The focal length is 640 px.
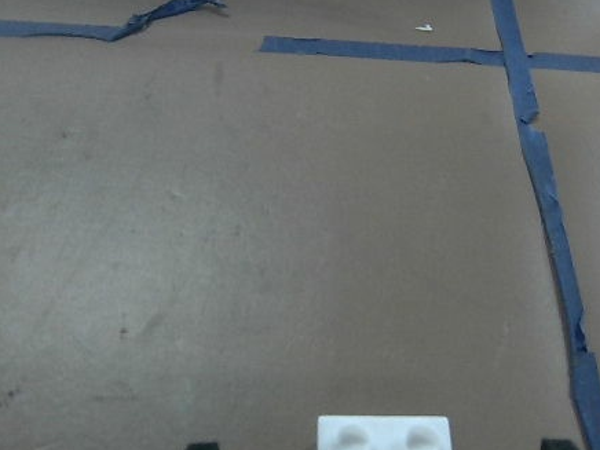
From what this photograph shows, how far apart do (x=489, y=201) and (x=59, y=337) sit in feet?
0.47

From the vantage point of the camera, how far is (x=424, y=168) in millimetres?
226

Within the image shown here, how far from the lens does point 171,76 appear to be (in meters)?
0.25

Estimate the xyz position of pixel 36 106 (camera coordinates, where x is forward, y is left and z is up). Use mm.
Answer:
(242, 97, 44)

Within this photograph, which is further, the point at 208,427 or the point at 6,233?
the point at 6,233

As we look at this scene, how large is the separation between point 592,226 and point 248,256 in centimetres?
11.7

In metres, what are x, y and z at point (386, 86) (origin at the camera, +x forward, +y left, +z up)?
(0.251, -0.034, 0.055)

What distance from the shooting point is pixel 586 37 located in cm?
27.2

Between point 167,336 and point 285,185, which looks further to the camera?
point 285,185

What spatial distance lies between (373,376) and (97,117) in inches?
5.48

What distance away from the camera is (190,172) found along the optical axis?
224 millimetres

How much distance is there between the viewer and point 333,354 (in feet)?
0.60

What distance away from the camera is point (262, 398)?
176mm

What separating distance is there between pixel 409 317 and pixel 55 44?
0.18 m

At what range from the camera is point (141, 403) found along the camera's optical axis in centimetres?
17.5

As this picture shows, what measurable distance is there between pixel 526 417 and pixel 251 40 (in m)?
0.18

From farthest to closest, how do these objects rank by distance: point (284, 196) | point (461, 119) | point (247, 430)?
point (461, 119), point (284, 196), point (247, 430)

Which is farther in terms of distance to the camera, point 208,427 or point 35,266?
point 35,266

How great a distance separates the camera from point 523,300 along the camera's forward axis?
0.20m

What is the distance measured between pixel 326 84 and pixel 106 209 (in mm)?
97

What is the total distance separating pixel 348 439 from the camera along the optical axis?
145mm

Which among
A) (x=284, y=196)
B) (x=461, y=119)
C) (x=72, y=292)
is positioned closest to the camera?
(x=72, y=292)

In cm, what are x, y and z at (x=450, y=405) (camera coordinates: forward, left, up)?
(17.5, -4.2, -5.0)
